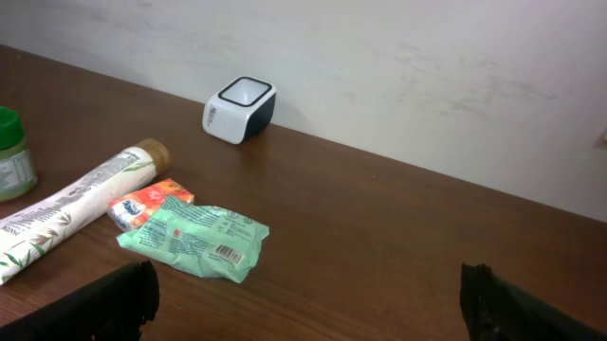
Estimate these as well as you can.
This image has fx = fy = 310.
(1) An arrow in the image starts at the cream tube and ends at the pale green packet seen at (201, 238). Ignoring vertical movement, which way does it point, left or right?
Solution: right
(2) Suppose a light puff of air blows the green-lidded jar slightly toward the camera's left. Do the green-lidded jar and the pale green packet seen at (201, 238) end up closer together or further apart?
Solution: further apart
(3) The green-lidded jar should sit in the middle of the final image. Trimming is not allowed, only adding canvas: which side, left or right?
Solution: left
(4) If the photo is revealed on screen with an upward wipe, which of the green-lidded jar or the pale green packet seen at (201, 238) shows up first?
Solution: the pale green packet
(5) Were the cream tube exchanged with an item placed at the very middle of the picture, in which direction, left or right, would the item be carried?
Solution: left
